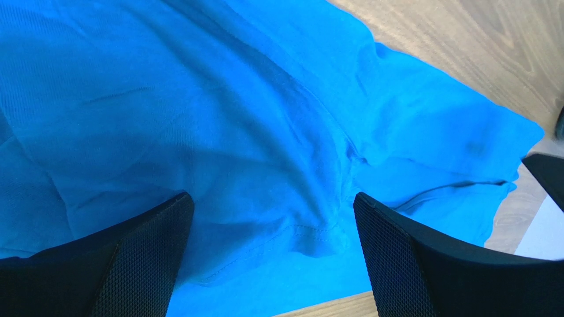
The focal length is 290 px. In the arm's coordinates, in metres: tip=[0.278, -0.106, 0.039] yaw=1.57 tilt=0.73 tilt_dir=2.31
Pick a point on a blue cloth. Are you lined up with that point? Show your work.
Blue cloth: pixel (238, 101)
Spot straight below the gripper: (250, 180)
Offset right in the picture ≈ -0.005 m
Offset up in the picture ≈ 0.047 m
Picture right, in the arm's axes = (cos(yaw), sin(yaw)) = (cos(1.57), sin(1.57)) = (0.001, 1.000)
Picture up, in the arm's axes = (-sin(yaw), cos(yaw)) = (-1.000, 0.001)
Move = offset right × picture right + offset up × picture up = -0.005 × (0.001, 1.000) + 0.047 × (-1.000, 0.001) = (-0.047, -0.005) m
Target = tip + move = (0.278, -0.106) + (-0.047, -0.005) = (0.231, -0.111) m
Length of the move = √((-0.047)² + (-0.005)²) = 0.047 m
Lined up (within 0.02 m)? 0.047 ≥ 0.02, so no
